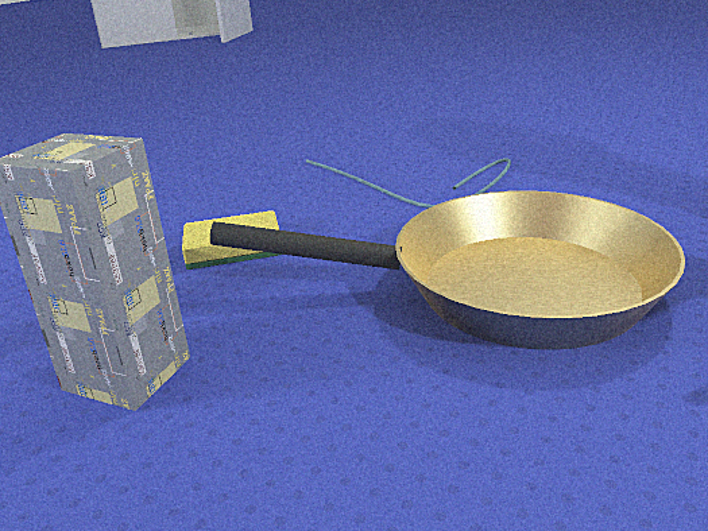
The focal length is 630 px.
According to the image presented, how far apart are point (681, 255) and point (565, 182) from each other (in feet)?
0.938

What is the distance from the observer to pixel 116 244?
41.9 cm

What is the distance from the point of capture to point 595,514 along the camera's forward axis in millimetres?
362

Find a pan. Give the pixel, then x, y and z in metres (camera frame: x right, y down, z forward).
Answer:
(513, 264), at (0.152, -0.001, 0.605)

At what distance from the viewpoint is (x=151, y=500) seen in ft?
1.282

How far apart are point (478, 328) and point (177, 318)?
0.770 feet

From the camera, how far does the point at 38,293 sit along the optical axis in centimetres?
44.3

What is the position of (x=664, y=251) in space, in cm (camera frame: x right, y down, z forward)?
(26.7, -1.3, 54.5)

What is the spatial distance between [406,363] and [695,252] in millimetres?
323

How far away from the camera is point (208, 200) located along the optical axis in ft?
2.682

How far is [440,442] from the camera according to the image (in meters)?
0.416

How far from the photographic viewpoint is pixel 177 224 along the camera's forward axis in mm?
755

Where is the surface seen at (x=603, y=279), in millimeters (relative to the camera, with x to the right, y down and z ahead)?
(224, 12, 570)

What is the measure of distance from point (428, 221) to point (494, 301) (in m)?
0.117

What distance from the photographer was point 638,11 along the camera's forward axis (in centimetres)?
202.7

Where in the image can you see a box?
(95, 263)
